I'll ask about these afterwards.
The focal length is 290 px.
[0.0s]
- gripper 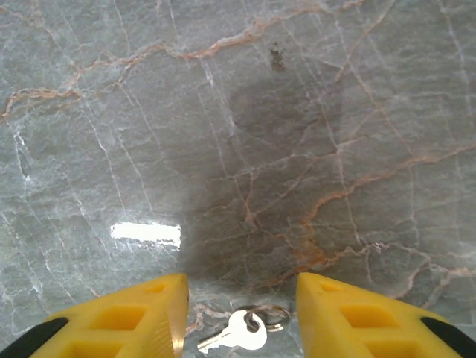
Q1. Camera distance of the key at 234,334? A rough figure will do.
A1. It's roughly 11 cm from the lens.

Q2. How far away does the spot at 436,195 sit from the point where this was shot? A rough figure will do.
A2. 8 cm.

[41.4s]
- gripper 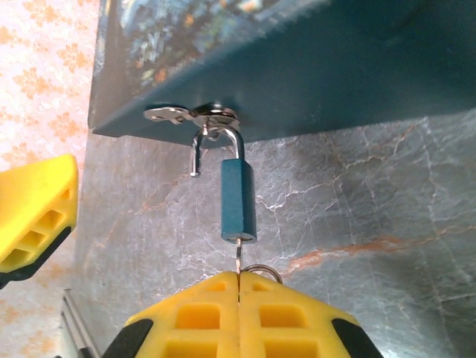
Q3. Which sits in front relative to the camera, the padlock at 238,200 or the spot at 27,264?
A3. The padlock at 238,200 is closest.

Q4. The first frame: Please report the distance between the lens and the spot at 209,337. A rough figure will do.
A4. It's roughly 11 cm from the lens.

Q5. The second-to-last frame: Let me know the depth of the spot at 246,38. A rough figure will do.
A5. It's 8 cm away.

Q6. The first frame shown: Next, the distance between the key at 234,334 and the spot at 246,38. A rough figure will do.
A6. Approximately 10 cm.

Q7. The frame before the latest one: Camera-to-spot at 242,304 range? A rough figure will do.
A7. It's 10 cm away.

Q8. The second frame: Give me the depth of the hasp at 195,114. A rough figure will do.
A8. Its depth is about 10 cm.

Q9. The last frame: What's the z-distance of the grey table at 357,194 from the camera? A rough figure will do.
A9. About 11 cm.

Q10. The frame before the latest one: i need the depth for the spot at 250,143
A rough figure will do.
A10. Maybe 9 cm.

